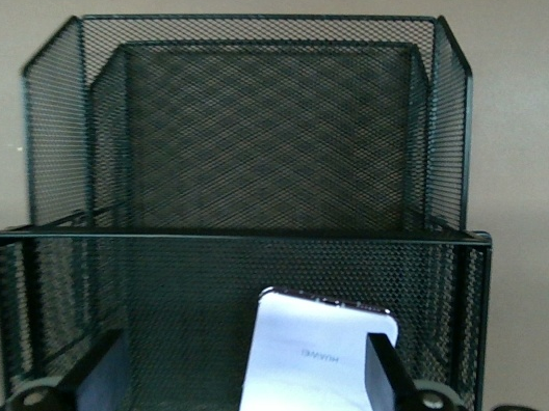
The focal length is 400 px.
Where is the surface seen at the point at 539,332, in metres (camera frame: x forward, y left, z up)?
(0.349, -0.231, -0.111)

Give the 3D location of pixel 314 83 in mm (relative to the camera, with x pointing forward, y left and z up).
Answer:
(332, -33, 102)

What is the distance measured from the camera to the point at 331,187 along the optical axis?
344 millimetres

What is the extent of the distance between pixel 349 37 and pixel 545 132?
0.181 metres

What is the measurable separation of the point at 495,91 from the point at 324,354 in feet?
0.854

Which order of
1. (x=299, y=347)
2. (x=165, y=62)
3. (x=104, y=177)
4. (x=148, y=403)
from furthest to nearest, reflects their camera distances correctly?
(x=148, y=403)
(x=165, y=62)
(x=104, y=177)
(x=299, y=347)

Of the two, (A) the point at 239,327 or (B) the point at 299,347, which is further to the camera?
(A) the point at 239,327

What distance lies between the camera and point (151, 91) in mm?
340

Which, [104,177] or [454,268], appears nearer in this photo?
[454,268]

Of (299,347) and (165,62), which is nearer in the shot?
(299,347)

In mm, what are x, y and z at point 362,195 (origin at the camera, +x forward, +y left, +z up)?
(344, -75, 9)

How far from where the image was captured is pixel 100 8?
33.5cm

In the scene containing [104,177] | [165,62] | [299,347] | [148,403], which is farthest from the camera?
[148,403]

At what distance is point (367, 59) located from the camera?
1.076 ft

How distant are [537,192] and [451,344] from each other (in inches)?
7.33

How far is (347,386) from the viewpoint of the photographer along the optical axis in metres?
0.214

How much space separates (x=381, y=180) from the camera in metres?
0.341

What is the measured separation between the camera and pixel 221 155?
0.344m

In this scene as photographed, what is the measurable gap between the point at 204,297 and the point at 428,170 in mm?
213

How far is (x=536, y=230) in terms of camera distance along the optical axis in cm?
33.9

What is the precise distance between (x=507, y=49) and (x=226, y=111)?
238mm

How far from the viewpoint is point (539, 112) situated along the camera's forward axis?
32.8cm

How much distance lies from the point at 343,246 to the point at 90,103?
228 mm
